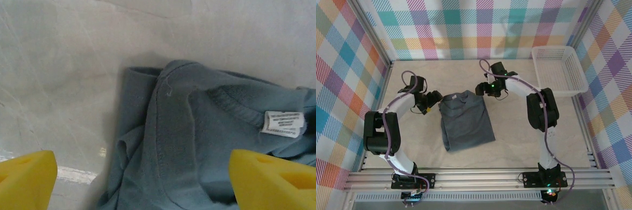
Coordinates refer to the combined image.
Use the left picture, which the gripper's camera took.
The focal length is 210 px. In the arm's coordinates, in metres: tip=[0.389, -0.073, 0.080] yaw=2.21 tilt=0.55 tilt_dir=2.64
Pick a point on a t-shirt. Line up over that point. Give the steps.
T-shirt: pixel (203, 145)
Going straight down, the gripper lands at: (99, 116)
Offset right in the picture ≈ 0.055 m
Offset up in the picture ≈ -0.017 m
Picture right, in the arm's axes = (cos(yaw), sin(yaw)) = (cos(2.21), sin(2.21)) = (-0.597, 0.803)
Picture up, in the arm's axes = (-sin(yaw), cos(yaw)) = (-0.803, -0.597)
Move = offset right × picture right + offset up × picture up = 0.055 × (-0.597, 0.803) + (-0.017) × (-0.803, -0.597) = (-0.019, 0.054) m
New position = tip + move = (0.389, -0.073) + (-0.019, 0.054) = (0.370, -0.019) m
Length of the move = √((-0.019)² + 0.054²) = 0.057 m
Lined up to begin with (within 0.02 m)? 0.057 ≥ 0.02, so no
